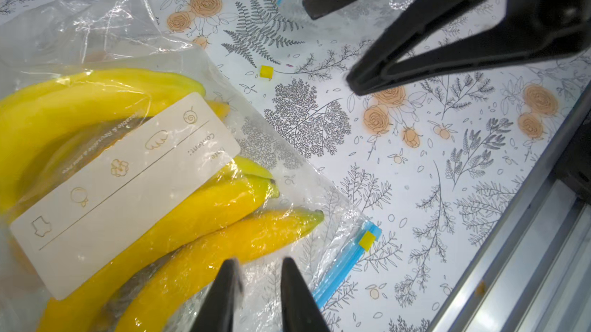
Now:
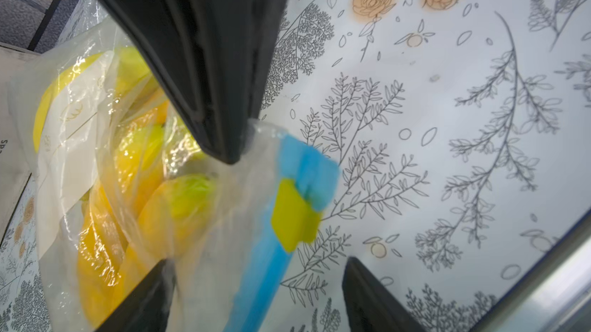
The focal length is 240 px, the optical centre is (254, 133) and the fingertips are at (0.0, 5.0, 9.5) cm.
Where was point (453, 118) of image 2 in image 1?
[414, 214]
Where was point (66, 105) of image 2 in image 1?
[153, 134]
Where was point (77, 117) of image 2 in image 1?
[160, 146]
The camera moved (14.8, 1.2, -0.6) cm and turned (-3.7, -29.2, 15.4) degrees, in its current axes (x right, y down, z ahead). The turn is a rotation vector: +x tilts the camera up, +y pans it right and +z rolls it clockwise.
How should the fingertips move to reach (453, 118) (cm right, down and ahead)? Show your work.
In image 1: (414, 214)
Lens distortion: small
Corrected for the turn = (414, 214) rotated by (3.7, 29.2, -15.4) degrees = (750, 150)
Disparity in x = 750 − 453 = 297 px
Pixels from centre = 750 − 254 = 496 px
Depth = (focal length × move right − pixels from centre × move ahead) ÷ disparity = (240 × 14.8 − 496 × (-0.6)) ÷ 297 = (3552 − (-297.6)) ÷ 297 = 3849.6 ÷ 297 = 13.0 cm
Right of the camera = (x − centre x) × depth ÷ focal length = (453 − 254) × 13.0 ÷ 240 = 10.8 cm
Down from the camera = (y − centre y) × depth ÷ focal length = (118 − 133) × 13.0 ÷ 240 = -0.8 cm
From the fingertips = (right, down, depth) − fingertips = (10.8, -0.8, 13.0) − (0.0, 5.0, 9.5) = (10.8, -5.8, 3.5) cm
If I closed now, would that point be between the fingertips? no
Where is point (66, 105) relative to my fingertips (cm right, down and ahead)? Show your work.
In image 1: (153, 134)
Lens distortion: small
Corrected for the turn = (153, 134) rotated by (3.7, 29.2, -15.4) degrees = (281, 128)
Disparity in x = 281 − 66 = 215 px
Pixels from centre = 281 − 254 = 27 px
Depth = (focal length × move right − pixels from centre × move ahead) ÷ disparity = (240 × 14.8 − 27 × (-0.6)) ÷ 215 = (3552 − (-16.2)) ÷ 215 = 3568.2 ÷ 215 = 16.6 cm
Right of the camera = (x − centre x) × depth ÷ focal length = (66 − 254) × 16.6 ÷ 240 = -13.0 cm
Down from the camera = (y − centre y) × depth ÷ focal length = (105 − 133) × 16.6 ÷ 240 = -1.9 cm
From the fingertips = (right, down, depth) − fingertips = (-13.0, -1.9, 16.6) − (0.0, 5.0, 9.5) = (-13.0, -6.9, 7.1) cm
If I closed now, would that point be between the fingertips? no
